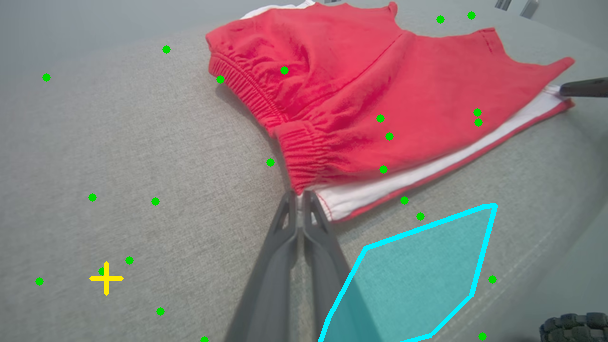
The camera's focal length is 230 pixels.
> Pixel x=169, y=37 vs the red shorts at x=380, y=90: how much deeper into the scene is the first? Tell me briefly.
Something like 4.5 in.
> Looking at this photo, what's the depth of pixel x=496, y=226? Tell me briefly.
Depth: 5.7 in.
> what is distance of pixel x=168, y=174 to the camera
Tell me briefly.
5.7 in or so.
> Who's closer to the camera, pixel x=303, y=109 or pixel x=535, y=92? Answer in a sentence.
That's pixel x=303, y=109.
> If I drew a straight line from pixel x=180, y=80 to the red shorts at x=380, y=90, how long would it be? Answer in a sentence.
They're about 6.8 in apart.
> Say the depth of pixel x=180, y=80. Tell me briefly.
Somewhere near 8.2 in.
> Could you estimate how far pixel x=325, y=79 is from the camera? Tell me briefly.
Roughly 6.9 in from the viewpoint.
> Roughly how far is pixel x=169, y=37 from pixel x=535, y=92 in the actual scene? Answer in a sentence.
The distance is about 16.0 in.
